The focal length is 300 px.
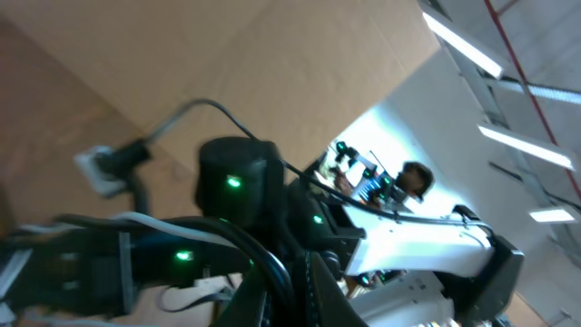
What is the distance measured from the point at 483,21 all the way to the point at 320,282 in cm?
320.5

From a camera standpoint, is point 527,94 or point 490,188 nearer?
point 527,94

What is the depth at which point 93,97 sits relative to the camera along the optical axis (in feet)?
2.387

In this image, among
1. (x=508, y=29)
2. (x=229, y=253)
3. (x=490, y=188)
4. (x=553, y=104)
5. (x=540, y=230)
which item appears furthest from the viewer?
(x=540, y=230)

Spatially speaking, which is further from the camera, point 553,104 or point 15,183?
point 553,104

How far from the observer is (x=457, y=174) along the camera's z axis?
3689 mm

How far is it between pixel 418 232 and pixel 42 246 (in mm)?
314

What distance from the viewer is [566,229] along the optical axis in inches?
149.87

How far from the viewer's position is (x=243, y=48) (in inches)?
29.61

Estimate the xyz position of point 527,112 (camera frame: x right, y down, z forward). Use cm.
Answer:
(242.8, -53.3, 301.2)

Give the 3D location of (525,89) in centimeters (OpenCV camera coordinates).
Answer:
(222.7, -71.3, 279.6)

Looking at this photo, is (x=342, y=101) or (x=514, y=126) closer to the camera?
(x=342, y=101)

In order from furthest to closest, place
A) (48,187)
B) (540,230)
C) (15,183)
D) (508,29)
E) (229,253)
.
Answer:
(540,230) > (508,29) > (48,187) > (15,183) > (229,253)

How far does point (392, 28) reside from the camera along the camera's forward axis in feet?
2.572

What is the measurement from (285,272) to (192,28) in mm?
773

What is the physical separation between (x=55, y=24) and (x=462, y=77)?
359.8cm

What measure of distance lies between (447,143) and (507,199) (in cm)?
132.7

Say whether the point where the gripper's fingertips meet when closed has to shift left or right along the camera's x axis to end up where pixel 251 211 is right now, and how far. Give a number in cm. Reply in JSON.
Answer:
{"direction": "left", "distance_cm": 3.1}

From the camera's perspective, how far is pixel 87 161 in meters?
0.234

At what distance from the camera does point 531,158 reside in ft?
11.440

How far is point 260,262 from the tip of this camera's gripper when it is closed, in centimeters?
1.8

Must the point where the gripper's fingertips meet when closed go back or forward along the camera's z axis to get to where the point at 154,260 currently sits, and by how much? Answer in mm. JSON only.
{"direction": "forward", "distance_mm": 136}

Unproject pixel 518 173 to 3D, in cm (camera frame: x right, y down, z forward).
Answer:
(293.2, 13.1, 378.6)

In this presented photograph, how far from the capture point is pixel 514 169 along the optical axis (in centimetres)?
377.1

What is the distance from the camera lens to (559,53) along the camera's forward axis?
263.8cm

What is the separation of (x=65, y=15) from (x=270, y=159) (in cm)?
75.6

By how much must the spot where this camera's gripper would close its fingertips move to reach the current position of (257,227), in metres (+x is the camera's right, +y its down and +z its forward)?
(-0.029, 0.019, 0.150)
